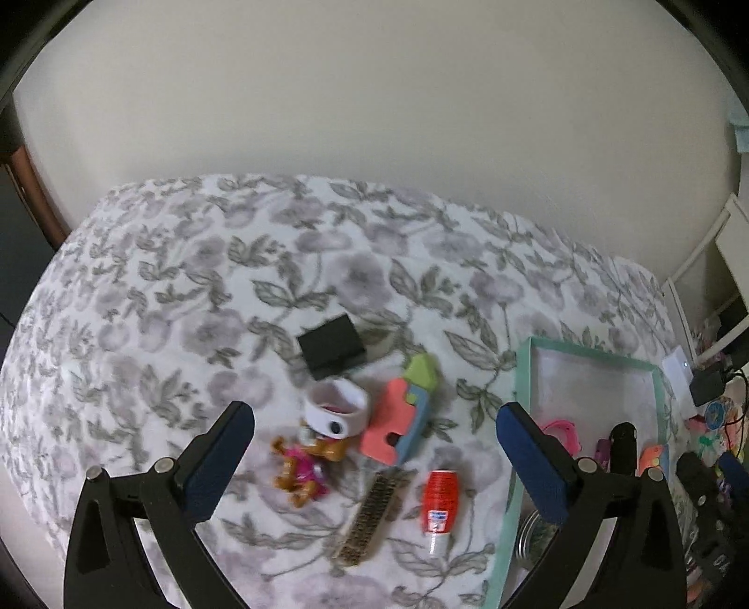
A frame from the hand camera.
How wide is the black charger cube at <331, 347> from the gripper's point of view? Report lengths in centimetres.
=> Around 5.0cm
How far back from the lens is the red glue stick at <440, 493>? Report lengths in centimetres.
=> Around 18.8cm
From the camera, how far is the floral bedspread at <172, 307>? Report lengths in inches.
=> Around 11.0in
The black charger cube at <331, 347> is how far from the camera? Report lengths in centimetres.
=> Around 23.9cm
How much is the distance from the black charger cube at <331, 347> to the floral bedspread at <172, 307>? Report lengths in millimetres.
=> Around 209mm
